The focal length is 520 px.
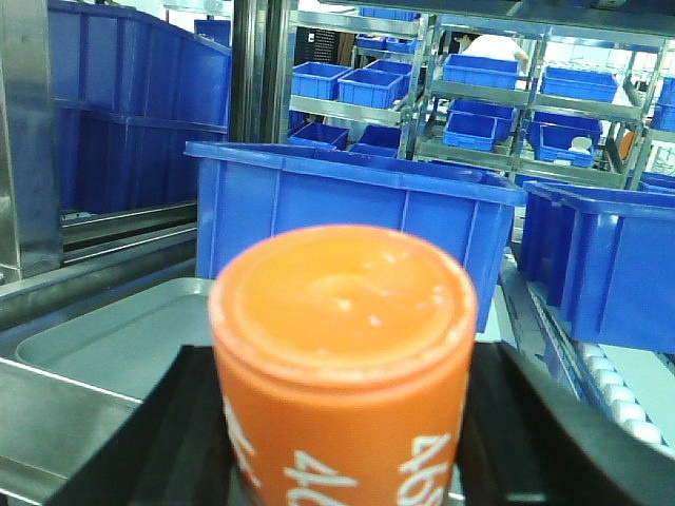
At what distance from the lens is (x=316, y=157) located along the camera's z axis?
2.986ft

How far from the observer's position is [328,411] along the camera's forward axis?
7.3 cm

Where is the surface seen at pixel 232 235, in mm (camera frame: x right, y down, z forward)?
(-118, 0, 586)

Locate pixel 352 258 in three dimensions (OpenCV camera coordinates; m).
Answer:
(0.003, 0.004, 0.094)

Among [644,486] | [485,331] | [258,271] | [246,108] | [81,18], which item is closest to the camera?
[644,486]

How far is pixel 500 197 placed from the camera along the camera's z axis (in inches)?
19.74

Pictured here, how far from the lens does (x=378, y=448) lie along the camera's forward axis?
0.08m

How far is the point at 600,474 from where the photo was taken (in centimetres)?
6.6

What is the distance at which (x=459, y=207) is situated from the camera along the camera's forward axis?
52.0 centimetres

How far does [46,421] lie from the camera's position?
341mm

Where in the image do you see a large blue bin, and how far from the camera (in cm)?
(348, 201), 54.9 cm

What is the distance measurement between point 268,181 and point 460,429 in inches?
19.23

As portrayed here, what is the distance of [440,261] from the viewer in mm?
94

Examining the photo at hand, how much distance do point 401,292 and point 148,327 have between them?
436 mm

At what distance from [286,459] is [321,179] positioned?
0.48 metres

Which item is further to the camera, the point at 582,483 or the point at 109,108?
the point at 109,108

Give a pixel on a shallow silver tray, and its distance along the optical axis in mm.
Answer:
(117, 337), 448 mm

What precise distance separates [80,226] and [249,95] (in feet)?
1.43

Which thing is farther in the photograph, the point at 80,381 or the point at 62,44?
the point at 62,44

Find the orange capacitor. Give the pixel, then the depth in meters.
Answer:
(343,317), 0.081 meters
